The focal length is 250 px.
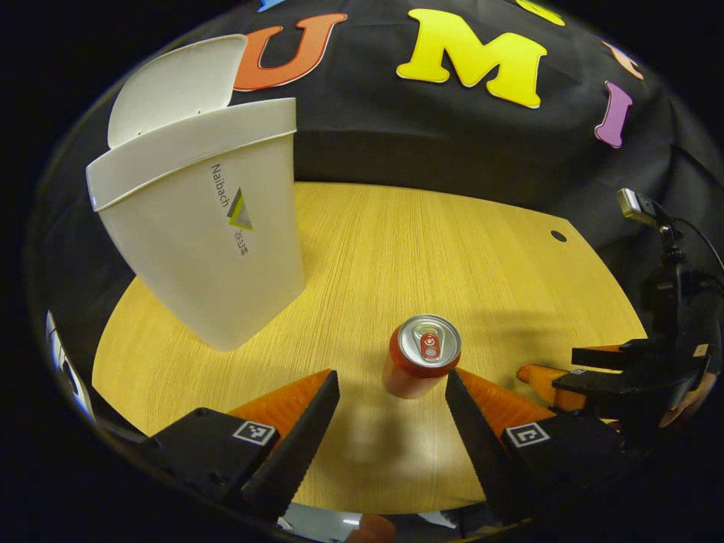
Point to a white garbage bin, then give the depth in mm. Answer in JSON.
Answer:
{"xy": [213, 249], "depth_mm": 189}

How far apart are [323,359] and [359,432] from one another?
106 mm

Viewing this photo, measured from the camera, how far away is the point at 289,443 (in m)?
0.07

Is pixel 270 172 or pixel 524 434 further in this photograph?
pixel 270 172

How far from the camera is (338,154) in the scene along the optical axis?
1.654 feet

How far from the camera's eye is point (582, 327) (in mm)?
271

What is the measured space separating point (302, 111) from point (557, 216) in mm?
767

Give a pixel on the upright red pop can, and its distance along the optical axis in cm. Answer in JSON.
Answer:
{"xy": [421, 354], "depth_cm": 16.1}

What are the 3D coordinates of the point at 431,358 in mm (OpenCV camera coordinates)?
(48, 72, 159)

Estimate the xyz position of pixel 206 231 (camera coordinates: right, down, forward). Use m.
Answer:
(-0.135, -0.039, 0.173)

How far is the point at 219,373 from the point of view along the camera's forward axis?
0.798 feet

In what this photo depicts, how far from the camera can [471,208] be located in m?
0.53

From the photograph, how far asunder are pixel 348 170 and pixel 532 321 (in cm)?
53.5

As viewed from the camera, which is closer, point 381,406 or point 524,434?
point 524,434

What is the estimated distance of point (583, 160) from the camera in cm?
36.8

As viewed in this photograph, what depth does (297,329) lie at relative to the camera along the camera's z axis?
299 mm

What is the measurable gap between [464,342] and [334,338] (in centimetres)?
16.7

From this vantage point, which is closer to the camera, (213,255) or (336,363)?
(213,255)

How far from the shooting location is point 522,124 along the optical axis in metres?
0.37
